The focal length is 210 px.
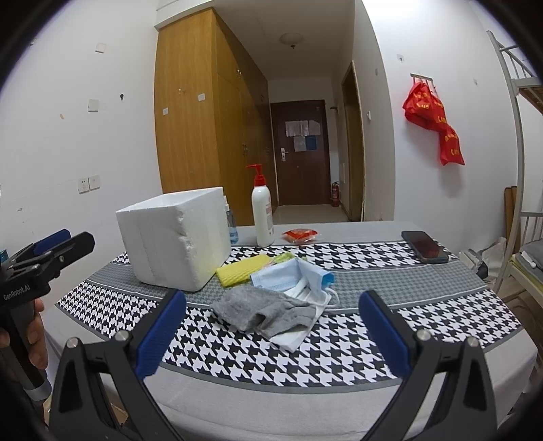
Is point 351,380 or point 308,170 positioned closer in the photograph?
point 351,380

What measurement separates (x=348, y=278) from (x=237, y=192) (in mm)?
1654

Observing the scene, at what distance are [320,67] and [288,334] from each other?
12.922ft

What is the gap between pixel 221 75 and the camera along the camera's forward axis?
54.29 inches

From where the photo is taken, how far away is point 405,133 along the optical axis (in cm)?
106.8

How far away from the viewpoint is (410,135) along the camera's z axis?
1.06 m

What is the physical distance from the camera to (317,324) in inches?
10.02

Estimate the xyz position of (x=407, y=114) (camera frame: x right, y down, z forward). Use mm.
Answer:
(878, -754, 977)

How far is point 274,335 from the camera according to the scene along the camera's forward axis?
0.777ft

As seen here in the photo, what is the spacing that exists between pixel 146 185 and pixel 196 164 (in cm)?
45.3

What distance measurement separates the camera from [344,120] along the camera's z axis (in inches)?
99.48

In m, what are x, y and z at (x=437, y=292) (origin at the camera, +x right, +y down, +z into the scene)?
(0.278, 0.104, 0.256)

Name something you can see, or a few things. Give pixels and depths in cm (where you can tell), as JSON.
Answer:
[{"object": "yellow sponge cloth", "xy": [244, 270]}, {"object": "white pump bottle", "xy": [261, 210], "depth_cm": 48.1}, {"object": "red snack packet", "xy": [300, 234], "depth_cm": 50.5}, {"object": "wardrobe", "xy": [203, 135], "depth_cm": 141.9}, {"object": "grey sock", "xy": [267, 310], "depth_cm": 24.9}, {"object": "black phone", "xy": [424, 245], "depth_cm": 38.8}]

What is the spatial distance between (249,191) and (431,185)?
5.873 ft

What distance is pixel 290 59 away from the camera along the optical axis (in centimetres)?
242.0

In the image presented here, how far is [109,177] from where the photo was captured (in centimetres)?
104.5

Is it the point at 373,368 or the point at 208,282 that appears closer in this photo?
the point at 373,368

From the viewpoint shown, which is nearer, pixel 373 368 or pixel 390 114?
pixel 373 368
